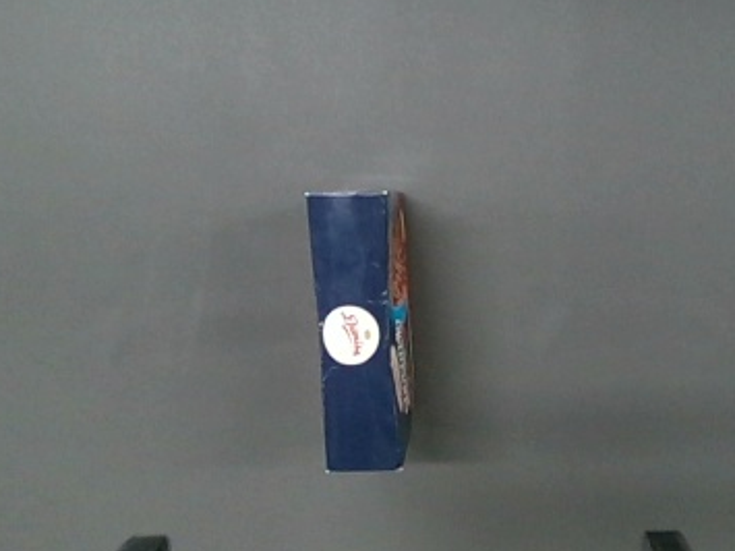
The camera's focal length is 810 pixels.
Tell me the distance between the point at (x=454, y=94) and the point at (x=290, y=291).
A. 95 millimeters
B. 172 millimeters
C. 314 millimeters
B
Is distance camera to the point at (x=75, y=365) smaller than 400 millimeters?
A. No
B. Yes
A
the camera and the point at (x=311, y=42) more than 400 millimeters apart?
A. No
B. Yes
B
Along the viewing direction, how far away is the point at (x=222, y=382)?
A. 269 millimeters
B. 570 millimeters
B
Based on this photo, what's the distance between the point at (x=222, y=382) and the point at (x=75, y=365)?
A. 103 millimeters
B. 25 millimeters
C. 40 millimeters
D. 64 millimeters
A
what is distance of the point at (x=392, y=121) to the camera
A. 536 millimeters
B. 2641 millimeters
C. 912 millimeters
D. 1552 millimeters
A
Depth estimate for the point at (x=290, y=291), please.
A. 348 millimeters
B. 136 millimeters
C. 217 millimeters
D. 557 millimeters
D
